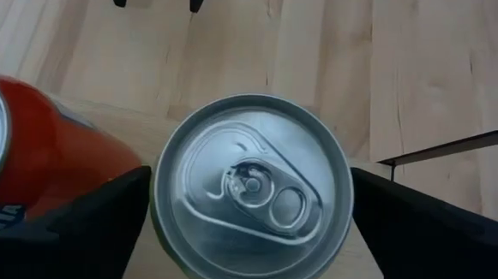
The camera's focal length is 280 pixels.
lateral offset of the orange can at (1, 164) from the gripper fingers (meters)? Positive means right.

-0.090

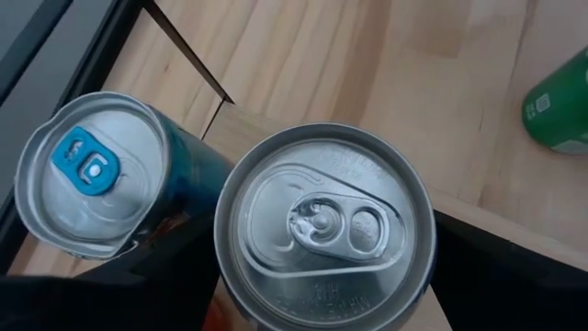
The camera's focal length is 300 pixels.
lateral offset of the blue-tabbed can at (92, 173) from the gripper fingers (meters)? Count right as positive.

-0.070

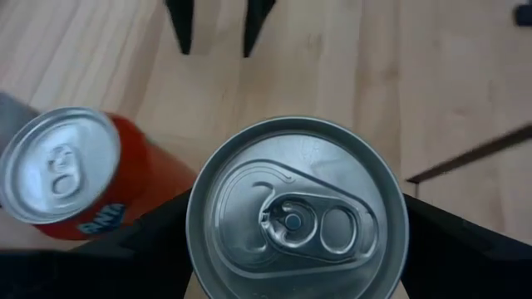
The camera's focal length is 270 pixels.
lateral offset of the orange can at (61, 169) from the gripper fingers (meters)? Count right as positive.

-0.113

